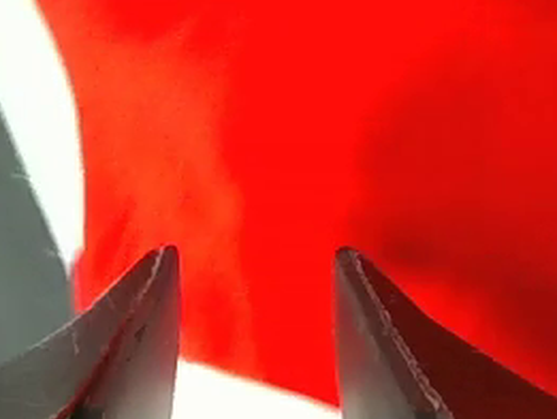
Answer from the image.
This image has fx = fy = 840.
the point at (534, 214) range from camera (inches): 5.3
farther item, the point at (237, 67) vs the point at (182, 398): point at (182, 398)
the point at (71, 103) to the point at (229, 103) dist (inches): 2.5
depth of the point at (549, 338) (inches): 5.6
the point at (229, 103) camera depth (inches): 6.1
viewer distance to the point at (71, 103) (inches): 7.9
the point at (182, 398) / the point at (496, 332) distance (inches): 5.0
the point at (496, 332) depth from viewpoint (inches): 5.8
